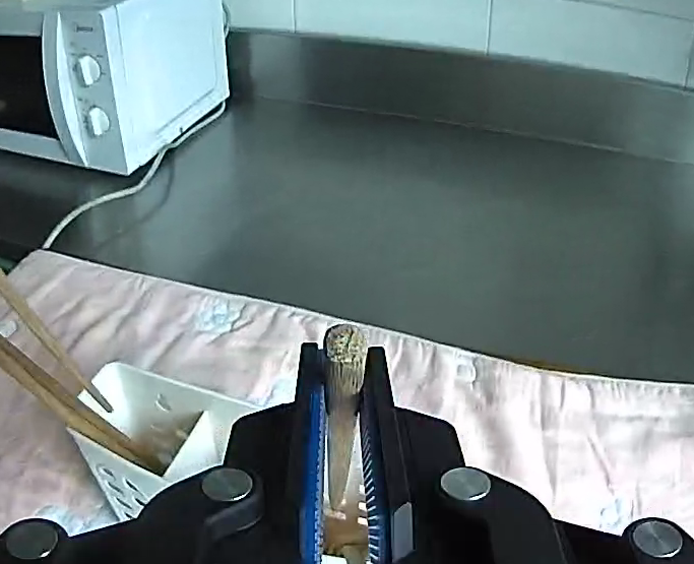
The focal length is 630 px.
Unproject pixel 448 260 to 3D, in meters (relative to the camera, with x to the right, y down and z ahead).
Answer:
(0.116, -0.023, 0.708)

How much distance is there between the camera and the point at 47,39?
715 mm

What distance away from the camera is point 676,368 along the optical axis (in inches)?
22.28

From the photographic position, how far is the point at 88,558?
0.232 ft

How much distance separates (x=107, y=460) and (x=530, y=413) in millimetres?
346

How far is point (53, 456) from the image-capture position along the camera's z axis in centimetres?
46.9

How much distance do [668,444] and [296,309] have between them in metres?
0.374

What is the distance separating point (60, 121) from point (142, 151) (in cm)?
12.8

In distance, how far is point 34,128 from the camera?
84.6cm

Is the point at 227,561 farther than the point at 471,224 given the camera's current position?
No

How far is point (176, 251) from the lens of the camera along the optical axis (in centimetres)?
71.2

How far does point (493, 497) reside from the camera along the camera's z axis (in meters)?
0.079

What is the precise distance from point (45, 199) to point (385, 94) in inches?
22.38

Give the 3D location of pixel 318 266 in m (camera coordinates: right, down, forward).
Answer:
(-0.032, -0.017, 0.697)

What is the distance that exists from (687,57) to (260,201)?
2.257 feet

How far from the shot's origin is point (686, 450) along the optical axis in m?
0.469

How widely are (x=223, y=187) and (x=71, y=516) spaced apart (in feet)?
1.666

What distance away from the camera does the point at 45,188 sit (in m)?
0.830

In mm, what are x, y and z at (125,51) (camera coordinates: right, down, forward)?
(-290, -295, 739)

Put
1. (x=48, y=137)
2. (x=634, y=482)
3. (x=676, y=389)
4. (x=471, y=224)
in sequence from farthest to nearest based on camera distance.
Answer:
(x=48, y=137) > (x=471, y=224) > (x=676, y=389) > (x=634, y=482)

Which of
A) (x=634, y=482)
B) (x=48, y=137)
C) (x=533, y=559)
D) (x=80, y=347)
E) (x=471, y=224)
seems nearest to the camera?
(x=533, y=559)

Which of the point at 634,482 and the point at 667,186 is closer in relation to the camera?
the point at 634,482

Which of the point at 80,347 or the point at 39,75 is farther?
the point at 39,75
